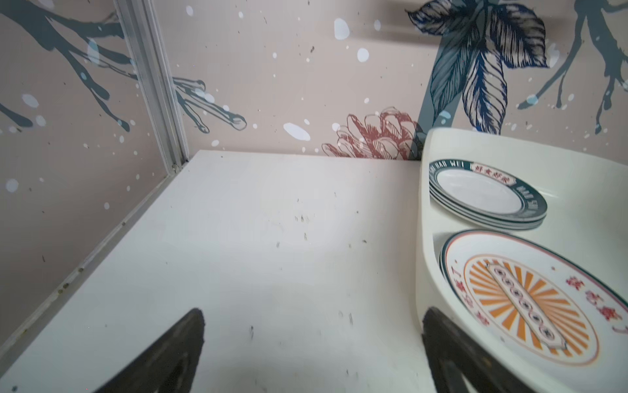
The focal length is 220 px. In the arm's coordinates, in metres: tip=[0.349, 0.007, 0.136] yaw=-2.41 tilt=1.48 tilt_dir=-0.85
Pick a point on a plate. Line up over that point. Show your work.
Plate: pixel (480, 187)
Going straight down, the gripper lands: below the picture
Offset right in the picture ≈ 0.317 m
Offset up in the picture ≈ 0.288 m
Picture right, in the arm's axes = (cos(yaw), sin(yaw)) = (cos(-2.41), sin(-2.41)) = (-0.744, -0.668)
Picture up, in the arm's axes = (-sin(yaw), cos(yaw)) = (0.668, -0.744)
Move = offset right × picture right + offset up × picture up = 0.317 × (-0.744, -0.668) + 0.288 × (0.668, -0.744) = (-0.043, -0.426) m
Target = tip + move = (0.349, 0.007) + (-0.043, -0.426) = (0.306, -0.419) m
Distance to move = √((-0.043)² + (-0.426)²) = 0.428 m
Lined up before moving (within 0.02 m)? 0.428 ≥ 0.02, so no
